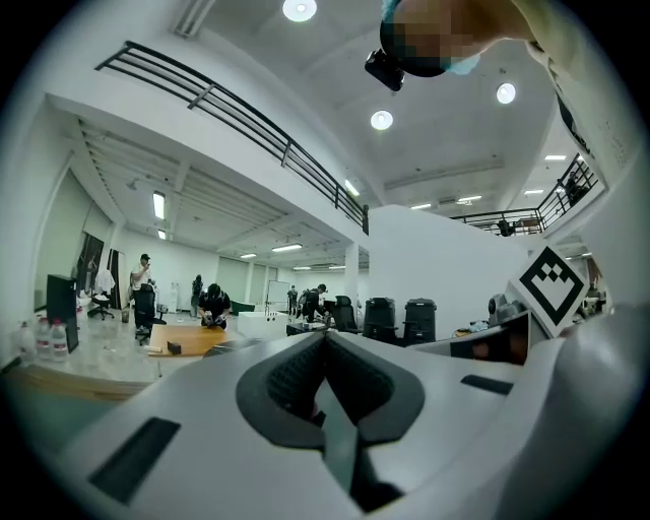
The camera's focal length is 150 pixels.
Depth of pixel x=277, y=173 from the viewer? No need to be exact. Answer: 1.9 meters
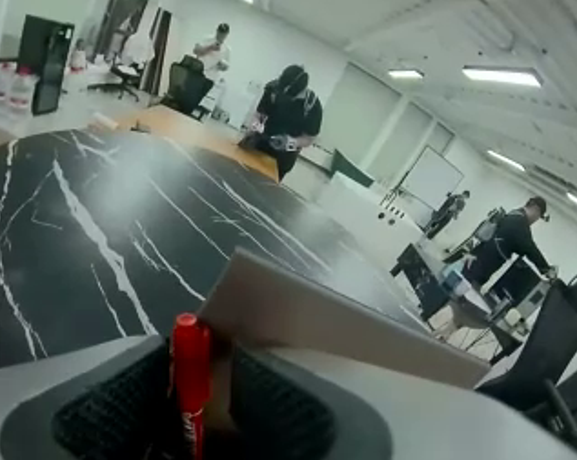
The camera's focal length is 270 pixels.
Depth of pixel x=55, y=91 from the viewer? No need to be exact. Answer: 2.1 meters
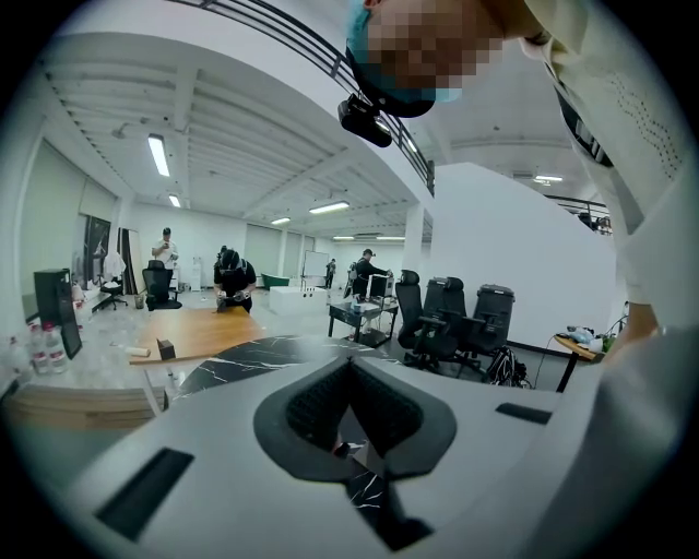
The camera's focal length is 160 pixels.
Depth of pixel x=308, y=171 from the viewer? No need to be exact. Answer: 2.6 meters
